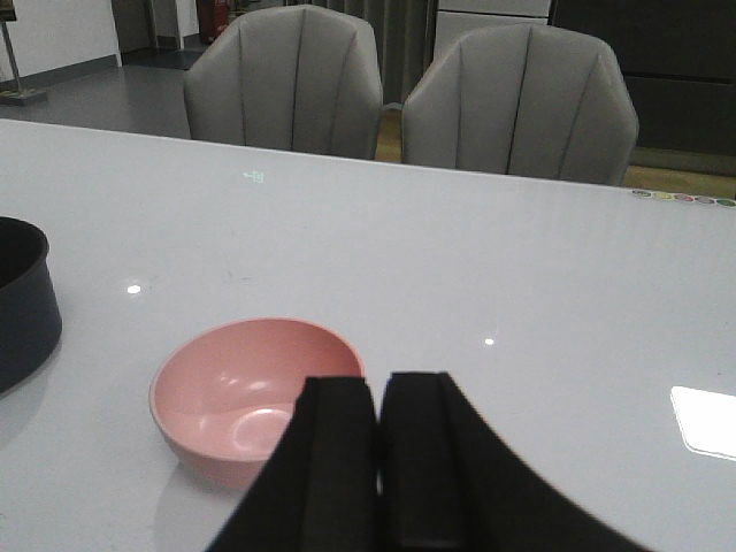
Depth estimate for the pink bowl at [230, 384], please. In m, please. about 0.41 m
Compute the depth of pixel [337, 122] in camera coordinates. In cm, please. about 134 cm
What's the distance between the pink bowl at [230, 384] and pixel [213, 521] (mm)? about 98 mm
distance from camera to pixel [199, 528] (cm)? about 33 cm
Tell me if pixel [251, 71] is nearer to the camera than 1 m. no
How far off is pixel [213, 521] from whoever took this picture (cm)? about 34 cm
